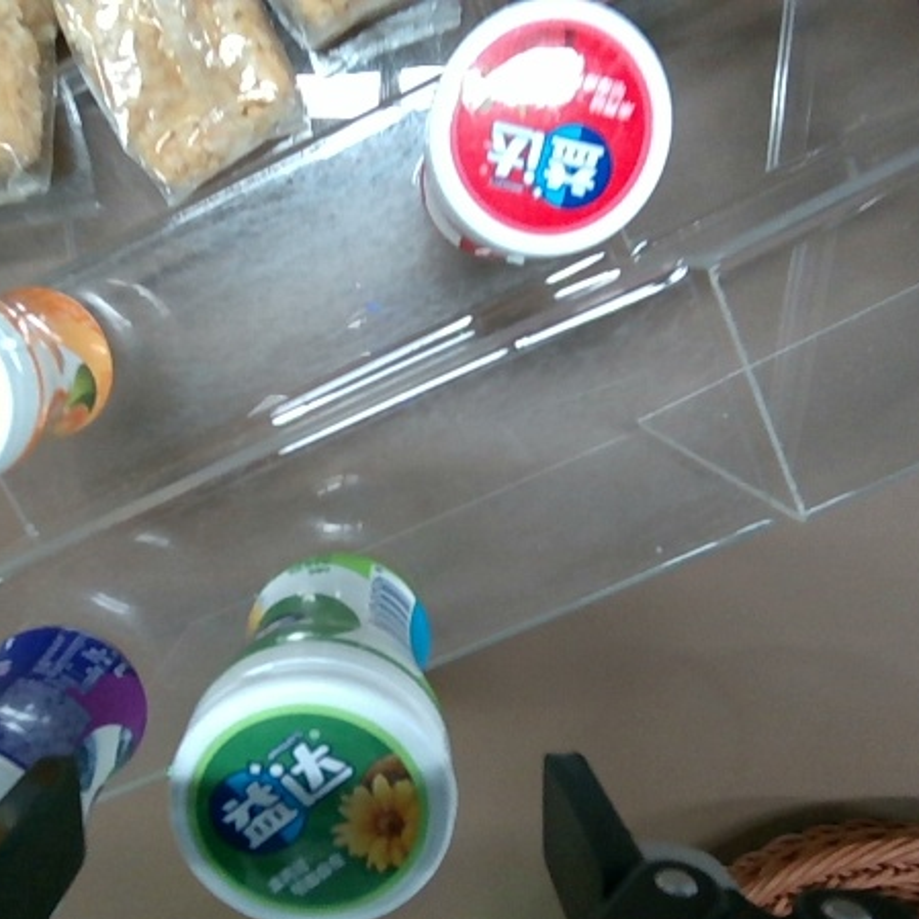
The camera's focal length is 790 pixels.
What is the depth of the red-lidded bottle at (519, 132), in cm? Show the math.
Physical size ≈ 5.5 cm
Opposite edges: (426, 132), (672, 132)
Size in pixels = 672 - 426 = 246 px
Distance from the camera = focal length * physical size / size in pixels = 790 * 5.5 / 246 = 17.7 cm
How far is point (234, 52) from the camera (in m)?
0.284
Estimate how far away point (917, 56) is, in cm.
31.9
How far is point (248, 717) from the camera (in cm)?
14.5
